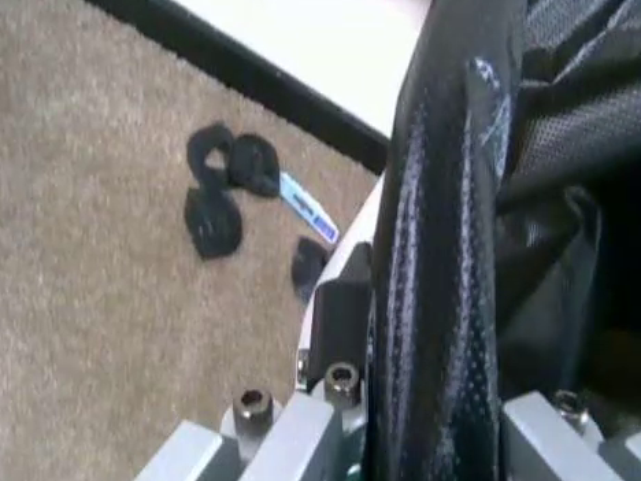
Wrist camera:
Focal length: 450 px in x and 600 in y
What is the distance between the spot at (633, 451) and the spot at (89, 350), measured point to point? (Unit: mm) The distance is about 415 mm.
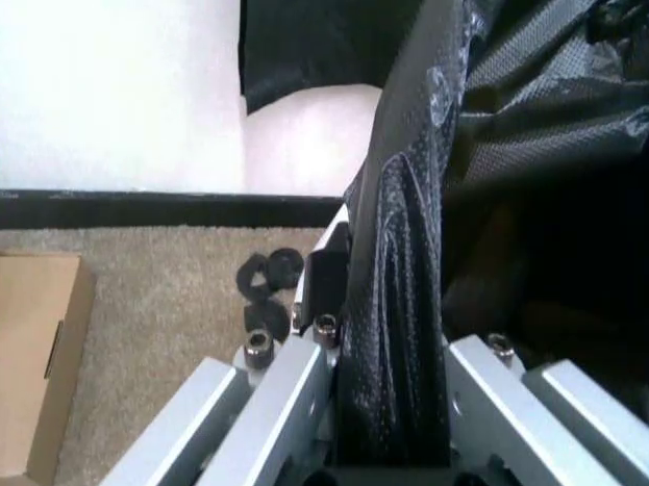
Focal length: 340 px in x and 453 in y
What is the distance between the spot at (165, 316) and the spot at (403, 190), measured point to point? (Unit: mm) The distance is about 448 mm.
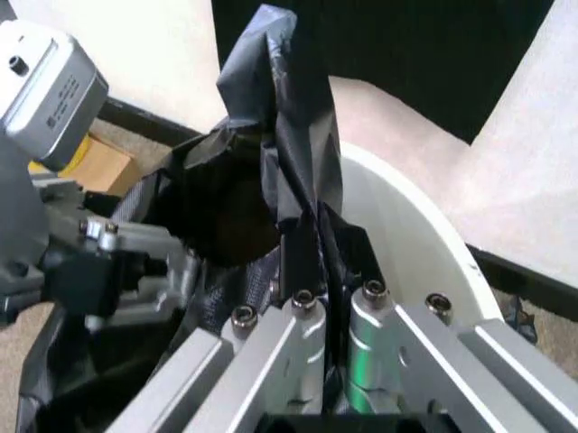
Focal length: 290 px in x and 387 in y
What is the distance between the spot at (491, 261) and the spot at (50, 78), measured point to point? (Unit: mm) The distance is about 544 mm.
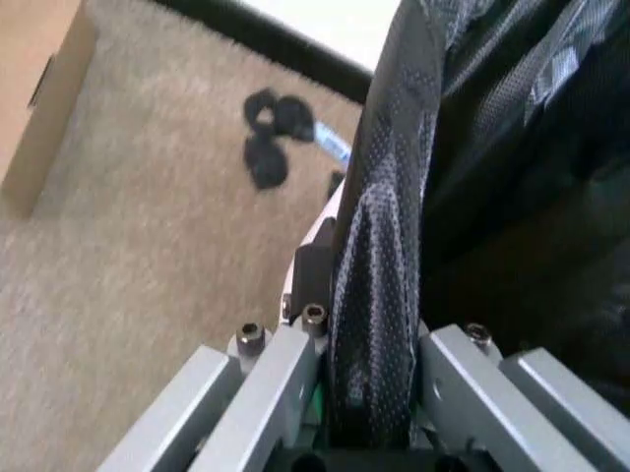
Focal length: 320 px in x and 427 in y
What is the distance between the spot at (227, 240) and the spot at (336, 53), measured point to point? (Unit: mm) The distance is about 272 mm.
